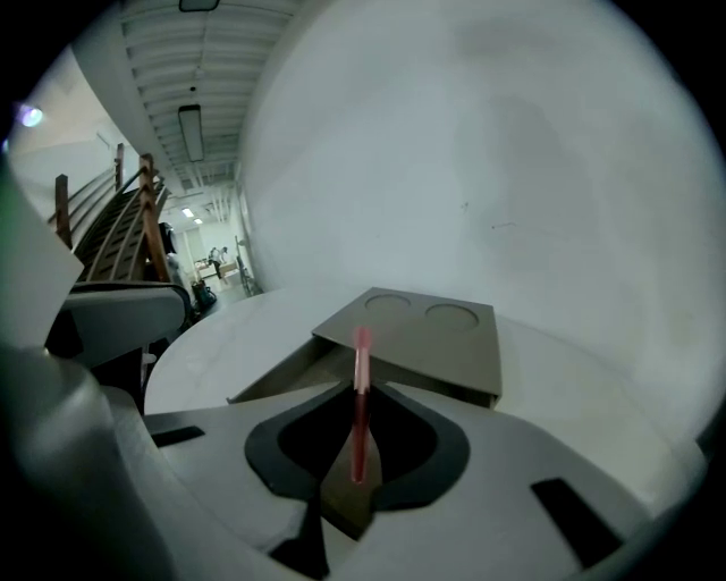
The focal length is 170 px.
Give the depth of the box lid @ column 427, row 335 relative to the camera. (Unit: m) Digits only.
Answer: 0.210
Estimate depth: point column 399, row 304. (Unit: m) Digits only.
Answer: 0.295
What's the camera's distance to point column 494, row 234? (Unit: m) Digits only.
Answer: 0.268
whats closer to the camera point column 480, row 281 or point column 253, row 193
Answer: point column 480, row 281
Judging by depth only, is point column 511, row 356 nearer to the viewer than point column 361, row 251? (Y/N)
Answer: Y.
